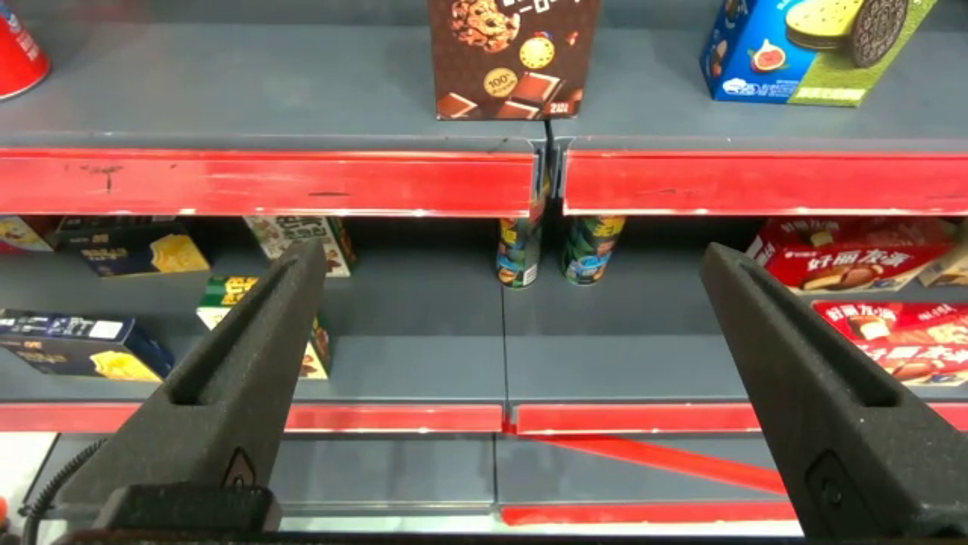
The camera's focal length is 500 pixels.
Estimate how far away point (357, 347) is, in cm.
63.9
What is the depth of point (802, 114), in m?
0.32
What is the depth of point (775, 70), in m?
0.30
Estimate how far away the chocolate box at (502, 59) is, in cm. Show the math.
Real size ≈ 9.0 cm
Opposite edges: (433, 59), (589, 59)
Apparent size = 589 − 433 = 156 px
Depth = focal length × real size / apparent size = 500 × 9.0 / 156 = 28.8 cm
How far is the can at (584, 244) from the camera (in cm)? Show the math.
Real size ≈ 6.1 cm
Opposite edges: (567, 239), (612, 254)
Apparent size = √((612 − 567)² + (254 − 239)²) = 47 px
Depth = focal length × real size / apparent size = 500 × 6.1 / 47 = 64.9 cm
